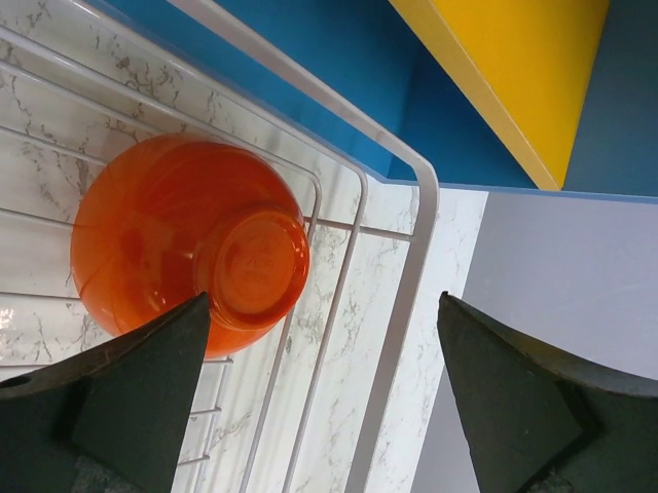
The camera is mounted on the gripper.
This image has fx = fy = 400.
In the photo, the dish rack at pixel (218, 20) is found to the left of the gripper.
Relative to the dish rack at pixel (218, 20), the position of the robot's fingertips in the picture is lower.
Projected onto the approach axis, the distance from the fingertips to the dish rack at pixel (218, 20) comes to 2.7cm.
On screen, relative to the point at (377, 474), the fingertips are higher.
